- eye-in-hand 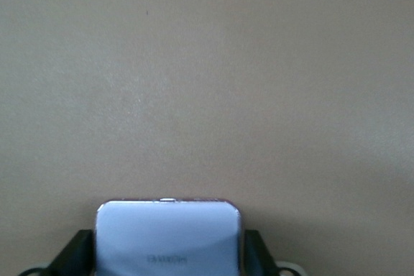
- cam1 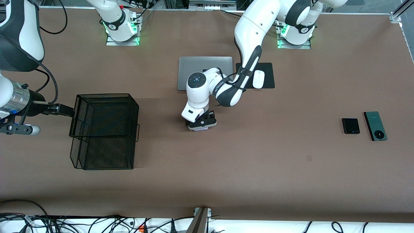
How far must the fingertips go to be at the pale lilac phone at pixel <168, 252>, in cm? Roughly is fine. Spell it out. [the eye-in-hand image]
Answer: four centimetres
